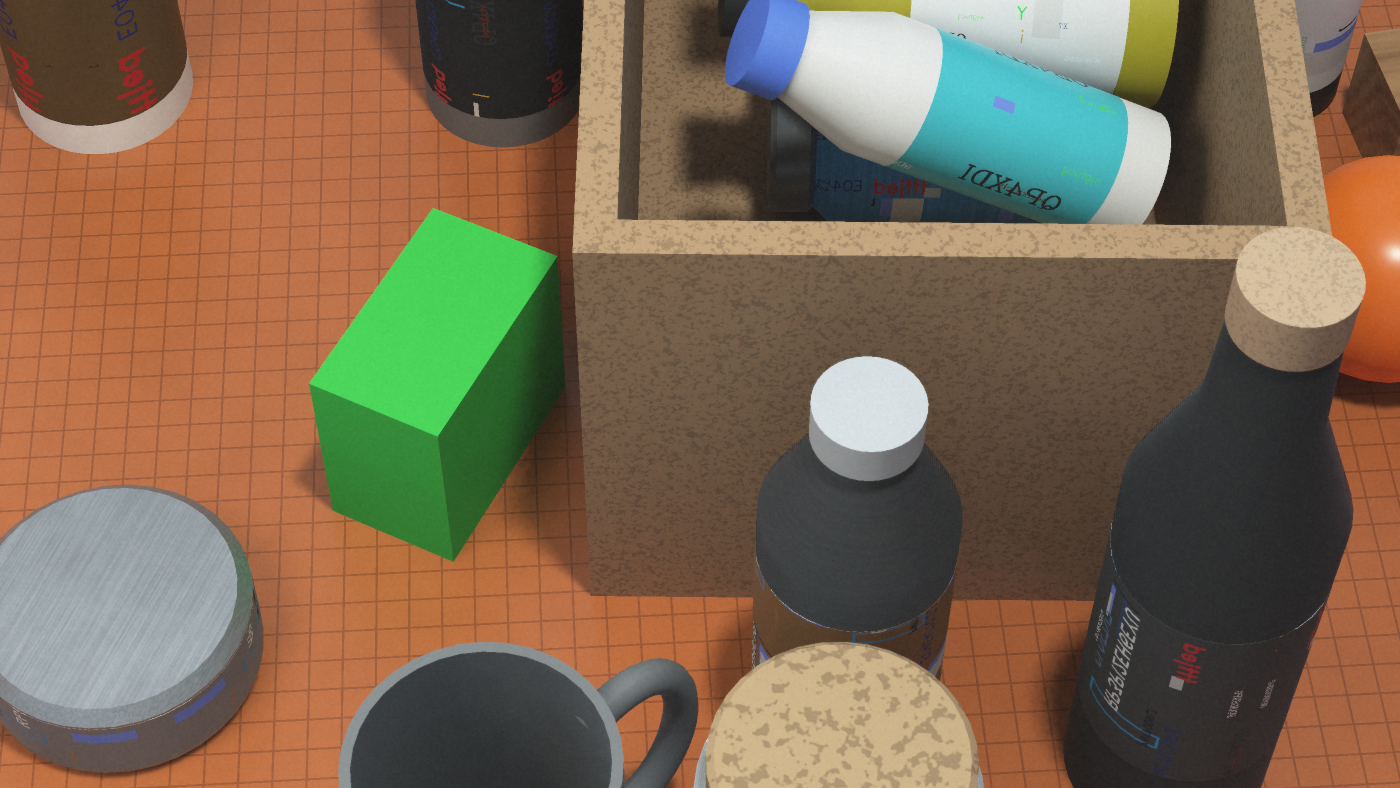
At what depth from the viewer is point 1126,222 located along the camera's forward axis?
0.84 metres

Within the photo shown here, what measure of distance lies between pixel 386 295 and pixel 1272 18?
0.905 feet

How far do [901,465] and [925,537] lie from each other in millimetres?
30

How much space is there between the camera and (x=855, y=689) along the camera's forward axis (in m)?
0.71

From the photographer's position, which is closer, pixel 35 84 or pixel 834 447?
pixel 834 447

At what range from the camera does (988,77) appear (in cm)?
81.5

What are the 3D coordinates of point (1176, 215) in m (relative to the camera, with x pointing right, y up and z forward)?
(0.156, 0.058, 0.910)

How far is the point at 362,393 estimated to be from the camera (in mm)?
827

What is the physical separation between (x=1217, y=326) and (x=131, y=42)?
392 mm

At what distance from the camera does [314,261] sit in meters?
0.94

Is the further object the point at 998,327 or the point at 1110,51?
the point at 1110,51

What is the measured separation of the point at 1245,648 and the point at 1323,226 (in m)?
0.11

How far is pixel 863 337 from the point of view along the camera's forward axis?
75.8 centimetres

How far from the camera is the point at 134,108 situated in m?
0.96

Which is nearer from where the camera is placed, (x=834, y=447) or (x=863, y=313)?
(x=834, y=447)

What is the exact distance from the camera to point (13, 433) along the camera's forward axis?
902 mm

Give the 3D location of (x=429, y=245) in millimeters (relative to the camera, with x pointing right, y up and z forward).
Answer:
(-84, 46, 861)

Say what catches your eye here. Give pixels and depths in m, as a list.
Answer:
- can (124, 628): 0.818 m
- bottle (858, 524): 0.721 m
